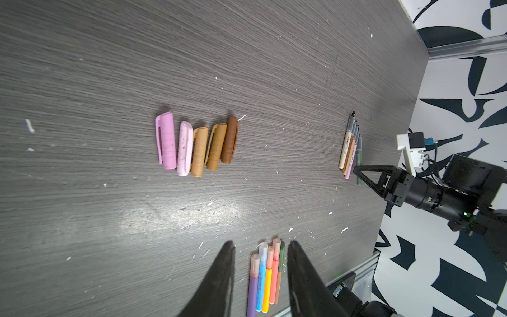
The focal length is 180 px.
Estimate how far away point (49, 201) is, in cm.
15.5
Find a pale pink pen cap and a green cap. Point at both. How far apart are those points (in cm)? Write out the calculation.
Pale pink pen cap: pixel (256, 259), depth ≈ 30.5 cm
Green cap: pixel (282, 246), depth ≈ 34.0 cm
Gap across the image ≈ 5.1 cm
Depth gap = 34.0 − 30.5 = 3.5 cm
Straight-line distance = √(gap across the image² + depth gap²) = √(5.1² + 3.5²) = 6.2 cm
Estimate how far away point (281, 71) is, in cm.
26.8
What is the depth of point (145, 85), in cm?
17.8
